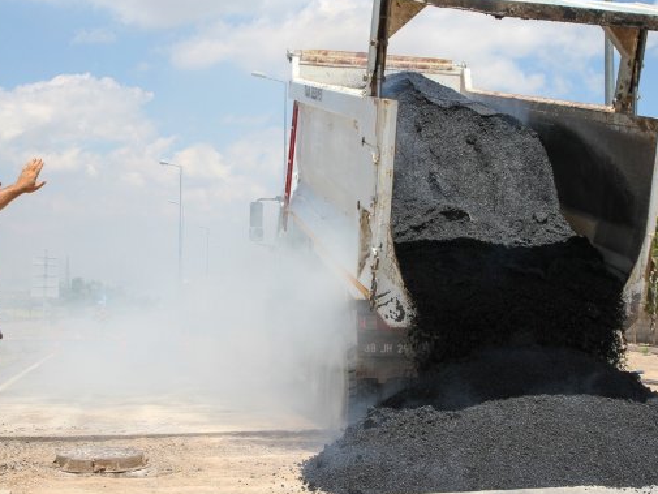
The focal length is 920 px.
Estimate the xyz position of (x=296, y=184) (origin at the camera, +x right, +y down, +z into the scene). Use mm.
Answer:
(-363, -700, 10305)

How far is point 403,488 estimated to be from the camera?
528 centimetres

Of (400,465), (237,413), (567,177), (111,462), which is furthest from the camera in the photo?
(237,413)

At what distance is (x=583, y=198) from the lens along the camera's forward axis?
25.9 ft

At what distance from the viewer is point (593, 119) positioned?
25.2 ft

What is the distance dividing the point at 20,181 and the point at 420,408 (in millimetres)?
3080

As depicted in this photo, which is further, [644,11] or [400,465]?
[644,11]

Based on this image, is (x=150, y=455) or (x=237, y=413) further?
(x=237, y=413)

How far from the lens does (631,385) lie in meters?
6.52

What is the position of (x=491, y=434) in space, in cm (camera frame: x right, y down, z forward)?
(102, 117, 572)

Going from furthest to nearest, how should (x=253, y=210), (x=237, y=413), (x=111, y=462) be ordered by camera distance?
(x=253, y=210) > (x=237, y=413) > (x=111, y=462)

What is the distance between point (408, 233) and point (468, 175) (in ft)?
3.39

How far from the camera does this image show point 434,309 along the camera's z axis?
6873 millimetres

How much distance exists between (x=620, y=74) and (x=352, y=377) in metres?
3.25

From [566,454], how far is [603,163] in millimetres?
3003

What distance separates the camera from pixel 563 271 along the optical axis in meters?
7.22

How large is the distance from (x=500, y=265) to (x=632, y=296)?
1.04 m

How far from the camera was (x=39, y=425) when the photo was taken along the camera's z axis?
9.19m

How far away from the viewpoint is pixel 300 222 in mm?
9890

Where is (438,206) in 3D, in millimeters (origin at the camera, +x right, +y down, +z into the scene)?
(878, -324, 7342)

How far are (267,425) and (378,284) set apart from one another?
9.60ft

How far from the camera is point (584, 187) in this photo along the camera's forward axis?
7.87 meters
